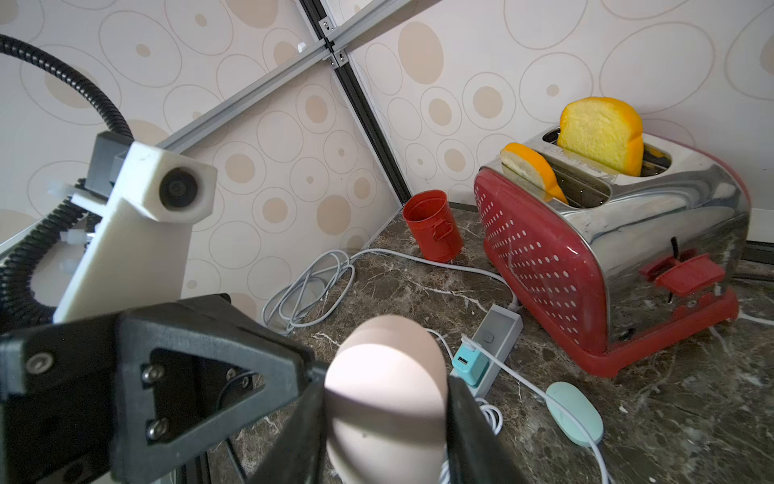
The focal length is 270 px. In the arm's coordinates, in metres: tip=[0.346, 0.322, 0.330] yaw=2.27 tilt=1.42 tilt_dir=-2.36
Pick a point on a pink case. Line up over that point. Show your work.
Pink case: at (384, 397)
Where the gripper would land: (387, 394)
Error right in the image ≈ 0.004 m
Error up in the image ≈ -0.007 m
Image right, in the arm's axes = (cos(yaw), sin(yaw)) = (cos(2.27), sin(2.27)) = (-0.644, 0.765)
Image up, in the arm's axes = (-sin(yaw), cos(yaw)) = (-0.765, -0.644)
Move = error right × image right + error up × image up = 0.004 × (-0.644, 0.765) + (-0.007) × (-0.765, -0.644) = (0.003, 0.008) m
Target = tip + move = (0.346, 0.322) + (0.003, 0.008) = (0.349, 0.330) m
Distance to move = √(0.003² + 0.008²) = 0.009 m
Lined up already (within 0.02 m)? 0.009 < 0.02, so yes
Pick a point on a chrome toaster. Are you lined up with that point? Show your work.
Chrome toaster: at (671, 208)
Where the gripper would land: (387, 394)
Error right in the image ≈ 0.212 m
Error up in the image ≈ 0.162 m
Image right, in the arm's axes = (cos(yaw), sin(yaw)) = (cos(2.27), sin(2.27)) = (-0.644, 0.765)
Image up, in the arm's axes = (-sin(yaw), cos(yaw)) = (-0.765, -0.644)
Move = error right × image right + error up × image up = 0.212 × (-0.644, 0.765) + 0.162 × (-0.765, -0.644) = (-0.260, 0.058) m
Target = tip + move = (0.346, 0.322) + (-0.260, 0.058) = (0.086, 0.380) m
Distance to move = √((-0.260)² + 0.058²) = 0.266 m
Lined up (within 0.02 m)? 0.266 ≥ 0.02, so no
